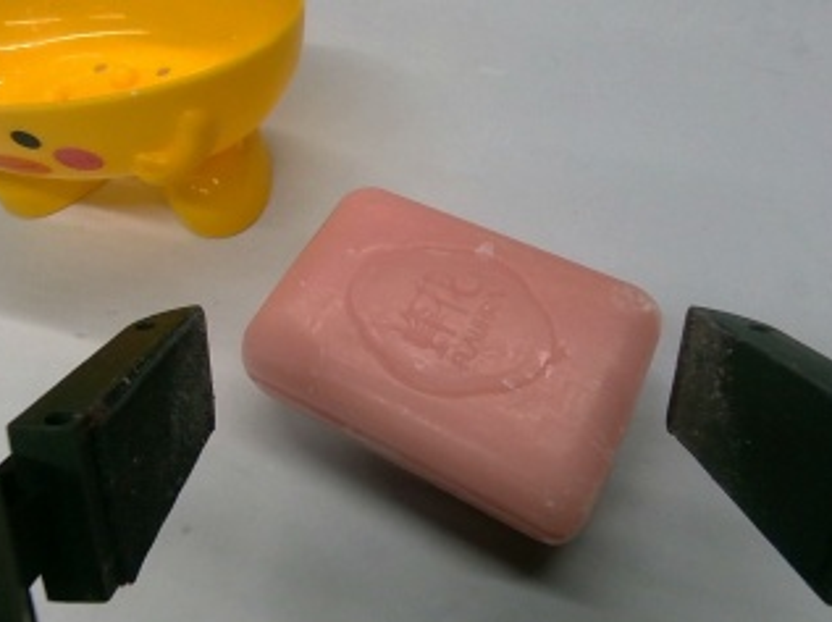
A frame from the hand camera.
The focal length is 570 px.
Q1. From this photo, how wide is the pink soap bar @ (442, 337) in mm? Reply in plain English.
A1. Somewhere near 52 mm.

Q2. Checking: how far is the pink soap bar @ (442, 337) from my camera right now in mm? Reply in plain English.
A2. Maybe 114 mm.

Q3. From where this photo was taken, how far away is the bowl @ (64, 61) in mm? Reply in plain English.
A3. Looks like 165 mm.

